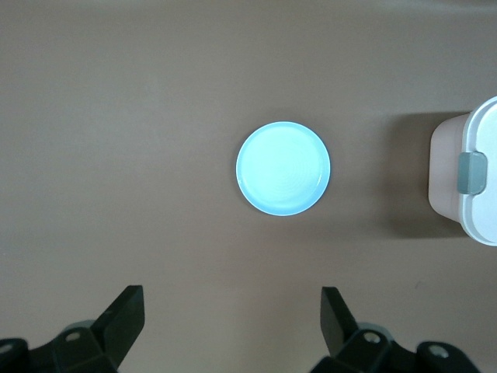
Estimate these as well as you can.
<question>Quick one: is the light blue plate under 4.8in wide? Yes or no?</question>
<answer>no</answer>
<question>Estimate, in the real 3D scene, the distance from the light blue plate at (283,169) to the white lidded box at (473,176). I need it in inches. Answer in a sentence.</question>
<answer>The straight-line distance between the light blue plate and the white lidded box is 12.4in.</answer>
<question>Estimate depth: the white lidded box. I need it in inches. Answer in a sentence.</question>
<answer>Along the camera's viewing axis, the white lidded box is 18.0in out.</answer>
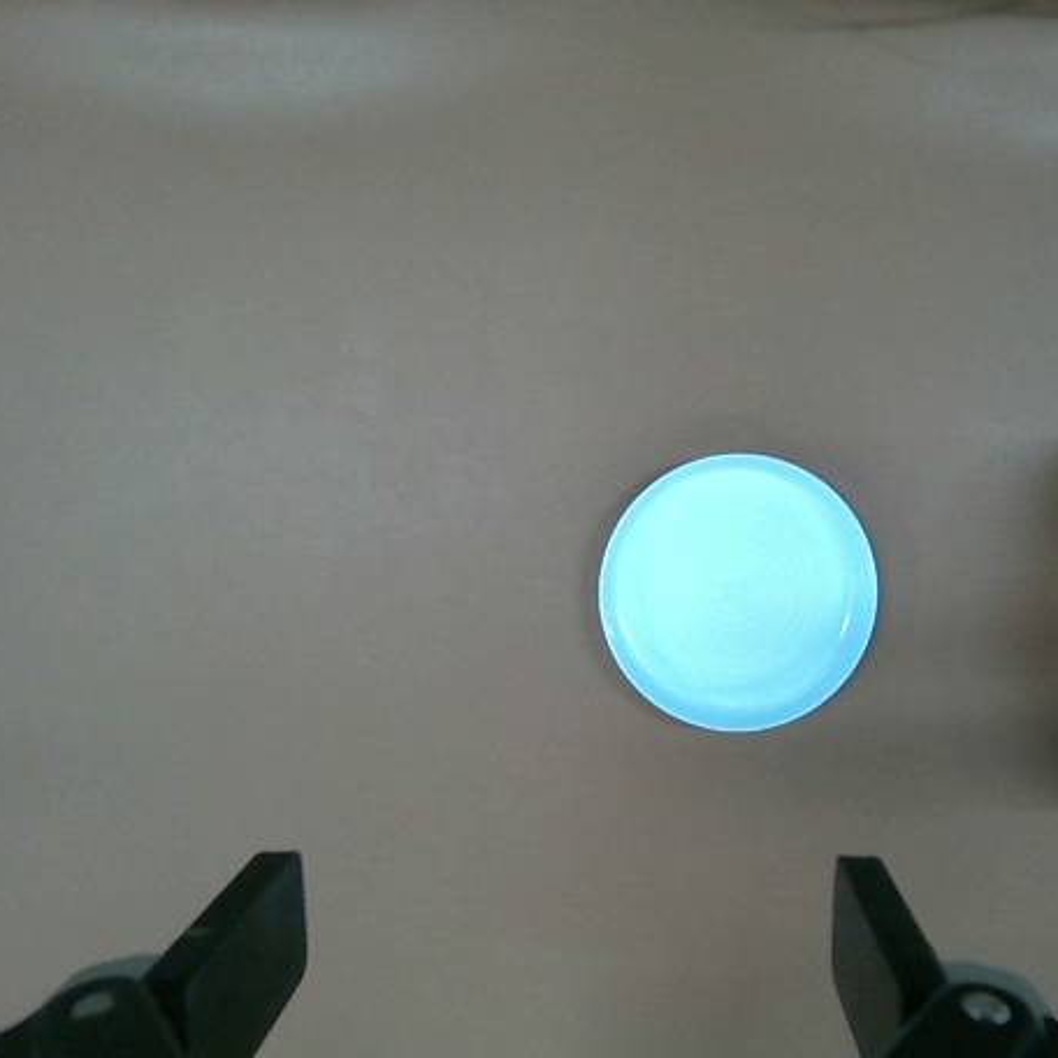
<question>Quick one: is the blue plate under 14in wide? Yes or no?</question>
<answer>yes</answer>
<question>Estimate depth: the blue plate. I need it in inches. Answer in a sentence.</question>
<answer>Along the camera's viewing axis, the blue plate is 24.2in out.</answer>
